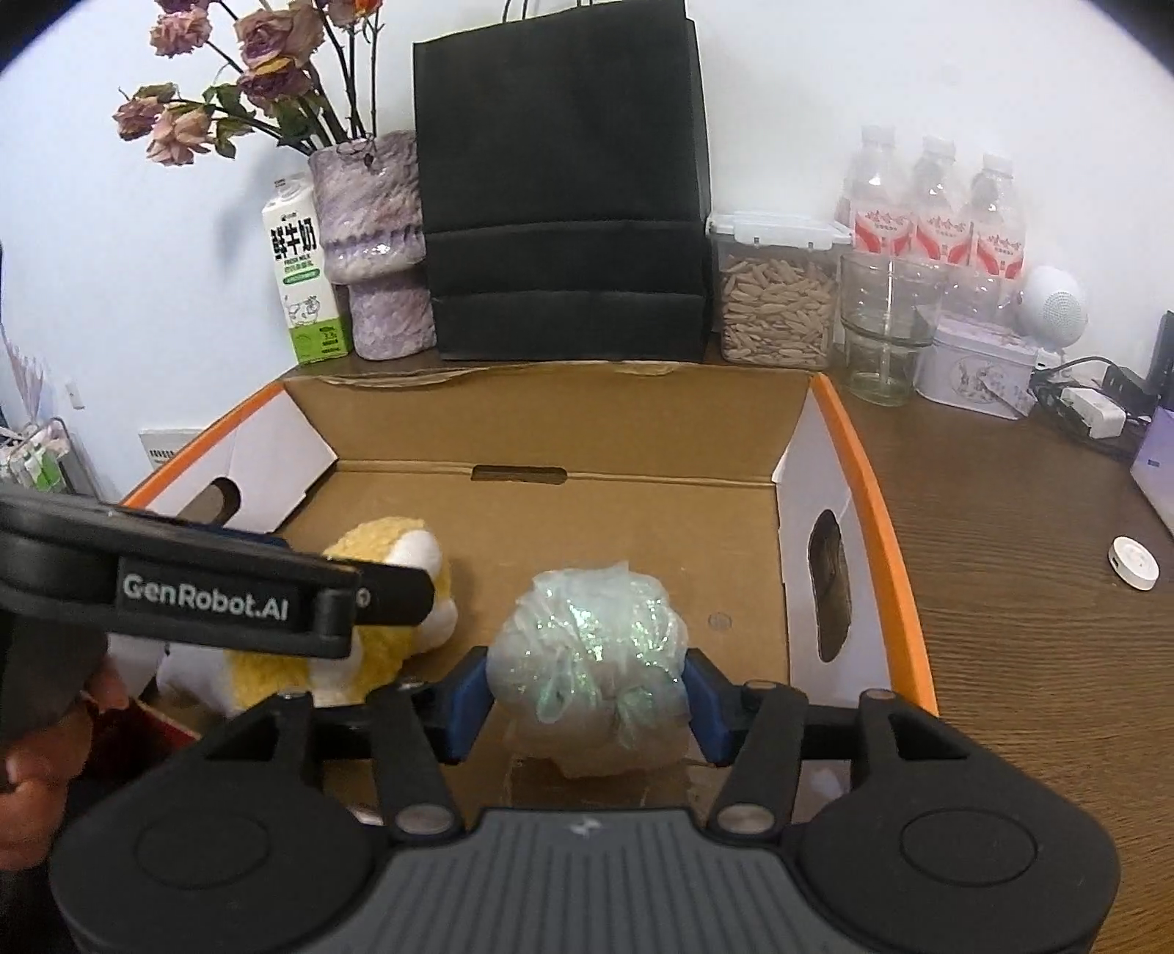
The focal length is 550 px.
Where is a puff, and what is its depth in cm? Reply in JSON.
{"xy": [591, 660], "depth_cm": 12.8}
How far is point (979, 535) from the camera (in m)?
0.252
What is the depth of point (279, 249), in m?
0.496
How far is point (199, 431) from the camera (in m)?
0.894
